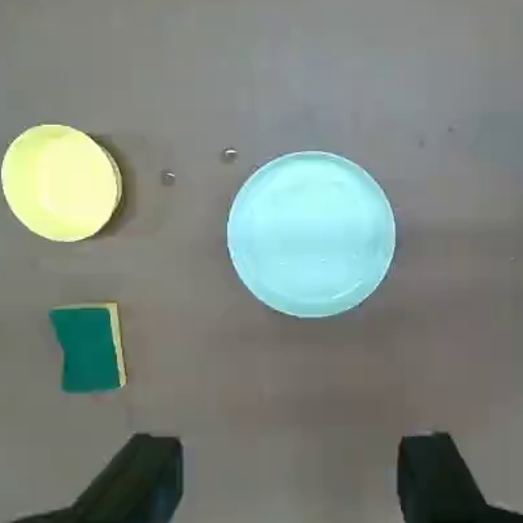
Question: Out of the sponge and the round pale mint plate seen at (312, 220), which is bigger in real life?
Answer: The round pale mint plate.

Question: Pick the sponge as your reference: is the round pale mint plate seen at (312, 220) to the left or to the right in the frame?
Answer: Right.

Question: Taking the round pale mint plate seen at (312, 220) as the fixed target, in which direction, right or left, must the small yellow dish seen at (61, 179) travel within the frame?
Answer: Right.

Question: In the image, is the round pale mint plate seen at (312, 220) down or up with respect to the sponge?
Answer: Up.

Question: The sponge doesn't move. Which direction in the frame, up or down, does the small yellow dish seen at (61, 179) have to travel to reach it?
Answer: Down.

